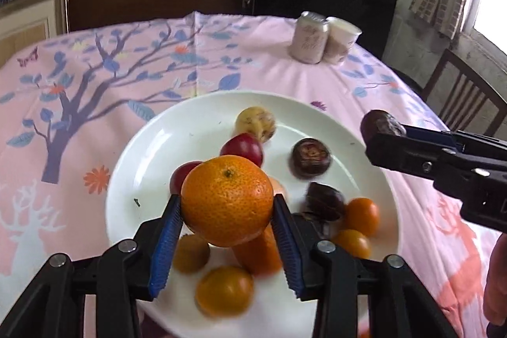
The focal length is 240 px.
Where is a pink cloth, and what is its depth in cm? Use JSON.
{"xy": [21, 191], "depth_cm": 17.9}
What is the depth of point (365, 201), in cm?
17.8
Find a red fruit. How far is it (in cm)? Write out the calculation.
Pixel: (245, 145)
Opposite edges: (227, 142), (262, 152)
Size in the image = sqrt((262 - 227)^2 + (152 - 142)^2) = 36 px
True size: about 3.2 cm
Depth = focal length * true size / size in the image = 240 * 3.2 / 36 = 21.3 cm
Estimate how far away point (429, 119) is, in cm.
33.6
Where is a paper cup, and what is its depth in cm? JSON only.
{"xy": [343, 36], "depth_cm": 39.0}
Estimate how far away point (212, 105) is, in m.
0.259
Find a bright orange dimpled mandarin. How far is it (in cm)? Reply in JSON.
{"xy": [226, 193], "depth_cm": 10.3}
